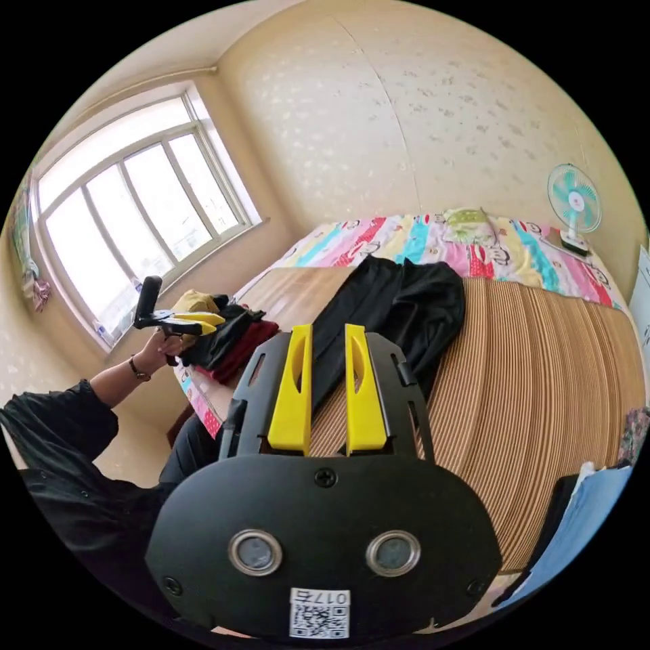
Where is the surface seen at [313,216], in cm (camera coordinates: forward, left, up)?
(174.7, 12.9, 118.3)

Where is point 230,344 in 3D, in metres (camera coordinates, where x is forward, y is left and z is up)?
(0.636, 0.346, -0.049)

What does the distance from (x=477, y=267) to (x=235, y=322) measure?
102.6 centimetres

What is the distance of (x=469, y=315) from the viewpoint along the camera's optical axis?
1.665ft

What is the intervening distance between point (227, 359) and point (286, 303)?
0.416 meters

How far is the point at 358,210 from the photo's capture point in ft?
4.773

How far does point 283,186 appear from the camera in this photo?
5.347 ft

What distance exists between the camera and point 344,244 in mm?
1227

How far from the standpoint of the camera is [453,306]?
53.9 centimetres

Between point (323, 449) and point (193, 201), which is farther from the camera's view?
point (193, 201)

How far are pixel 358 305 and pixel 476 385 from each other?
484 mm

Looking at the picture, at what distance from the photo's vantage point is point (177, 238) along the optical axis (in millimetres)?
1321

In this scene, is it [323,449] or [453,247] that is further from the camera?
[453,247]

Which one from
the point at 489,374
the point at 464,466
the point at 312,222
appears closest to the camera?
the point at 464,466

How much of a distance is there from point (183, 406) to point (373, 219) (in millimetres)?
2517

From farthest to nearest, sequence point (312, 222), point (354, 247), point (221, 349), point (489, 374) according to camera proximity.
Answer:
point (312, 222), point (354, 247), point (221, 349), point (489, 374)

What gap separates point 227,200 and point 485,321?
2.376 meters

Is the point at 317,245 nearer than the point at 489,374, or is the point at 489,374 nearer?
the point at 489,374

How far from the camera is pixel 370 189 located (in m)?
1.263

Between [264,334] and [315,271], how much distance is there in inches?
20.66

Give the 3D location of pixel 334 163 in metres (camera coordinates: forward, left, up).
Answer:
(1.228, -0.072, 1.413)

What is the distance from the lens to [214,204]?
152.0cm

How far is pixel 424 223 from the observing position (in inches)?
42.13
